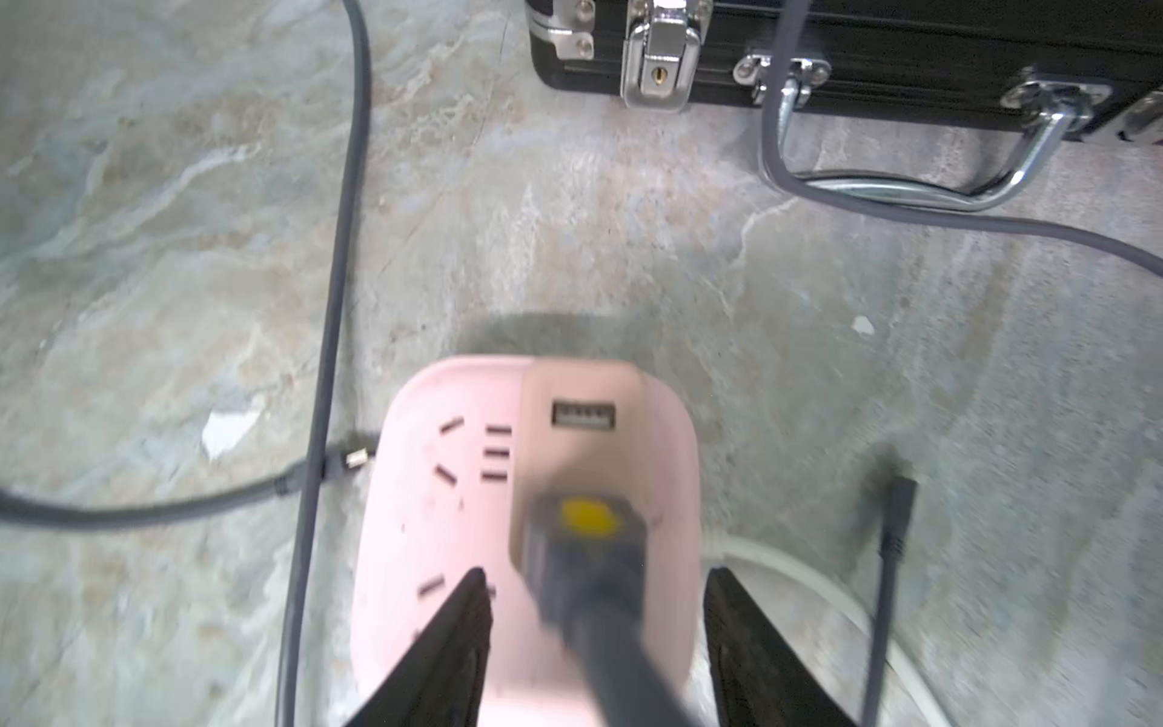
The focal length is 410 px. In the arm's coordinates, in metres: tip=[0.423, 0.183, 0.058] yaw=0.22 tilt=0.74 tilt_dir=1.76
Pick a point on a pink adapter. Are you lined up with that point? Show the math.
Pink adapter: at (582, 403)
Spot straight below the gripper: (594, 592)
Offset right in the image ≈ -0.004 m
Offset up in the image ≈ 0.043 m
Image right, in the arm's axes = (cos(yaw), sin(yaw)) = (cos(0.22), sin(0.22)) = (0.976, 0.218)
Image up, in the arm's axes = (-sin(yaw), cos(yaw)) = (-0.218, 0.976)
Move = offset right · image right + offset up · image up = -0.004 · (0.976, 0.218) + 0.043 · (-0.218, 0.976) = (-0.013, 0.041) m
Goal = tip + move = (0.423, 0.183) + (-0.013, 0.041) = (0.410, 0.224) m
Distance to move = √((-0.013)² + 0.041²) = 0.043 m
Lined up (within 0.02 m)? 0.043 ≥ 0.02, so no
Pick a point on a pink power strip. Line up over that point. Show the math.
Pink power strip: at (434, 503)
Spot straight below the gripper: (594, 592)
Offset right in the image ≈ -0.047 m
Offset up in the image ≈ 0.017 m
Image right, in the arm's axes = (cos(yaw), sin(yaw)) = (cos(0.22), sin(0.22)) = (0.976, 0.218)
Image up, in the arm's axes = (-sin(yaw), cos(yaw)) = (-0.218, 0.976)
Move = offset right · image right + offset up · image up = -0.047 · (0.976, 0.218) + 0.017 · (-0.218, 0.976) = (-0.050, 0.006) m
Goal = tip + move = (0.423, 0.183) + (-0.050, 0.006) = (0.373, 0.189) m
Distance to move = √((-0.050)² + 0.006²) = 0.050 m
Lined up to begin with (within 0.02 m)? 0.050 ≥ 0.02, so no
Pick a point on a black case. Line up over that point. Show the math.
Black case: at (882, 56)
Spot straight below the gripper: (594, 592)
Offset right in the image ≈ 0.104 m
Offset up in the image ≈ 0.164 m
Image right, in the arm's axes = (cos(yaw), sin(yaw)) = (cos(0.22), sin(0.22)) = (0.976, 0.218)
Image up, in the arm's axes = (-sin(yaw), cos(yaw)) = (-0.218, 0.976)
Move = offset right · image right + offset up · image up = 0.104 · (0.976, 0.218) + 0.164 · (-0.218, 0.976) = (0.066, 0.183) m
Goal = tip + move = (0.423, 0.183) + (0.066, 0.183) = (0.489, 0.366) m
Distance to move = √(0.066² + 0.183²) = 0.195 m
Lined up to begin with (within 0.02 m)? 0.195 ≥ 0.02, so no
